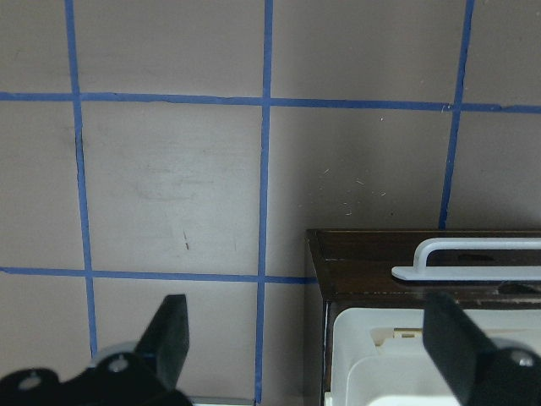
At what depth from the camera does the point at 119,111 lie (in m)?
0.527

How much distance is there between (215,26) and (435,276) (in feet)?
1.293

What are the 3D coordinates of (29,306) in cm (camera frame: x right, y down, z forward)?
(-36.3, 15.4, 57.7)

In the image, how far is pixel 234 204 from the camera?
21.35 inches

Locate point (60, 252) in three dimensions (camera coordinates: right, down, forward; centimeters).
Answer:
(-30.9, 7.3, 56.5)

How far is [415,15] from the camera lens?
487 mm

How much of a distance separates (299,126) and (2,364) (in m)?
0.565

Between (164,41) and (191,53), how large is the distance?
37 millimetres

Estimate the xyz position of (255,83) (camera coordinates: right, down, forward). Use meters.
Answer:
(-0.024, -0.157, 0.516)

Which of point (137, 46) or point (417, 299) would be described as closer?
point (417, 299)

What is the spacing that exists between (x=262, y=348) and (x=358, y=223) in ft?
0.784

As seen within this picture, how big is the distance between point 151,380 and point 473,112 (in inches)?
20.61

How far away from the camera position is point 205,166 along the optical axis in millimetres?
539

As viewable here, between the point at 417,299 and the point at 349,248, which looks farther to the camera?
the point at 349,248

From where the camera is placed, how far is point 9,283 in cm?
56.7

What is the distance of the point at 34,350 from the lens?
23.07 inches

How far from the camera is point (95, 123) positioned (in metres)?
0.531

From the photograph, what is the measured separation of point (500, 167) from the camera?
1.678ft

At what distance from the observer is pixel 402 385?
0.848 ft

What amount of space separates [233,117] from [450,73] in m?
0.284
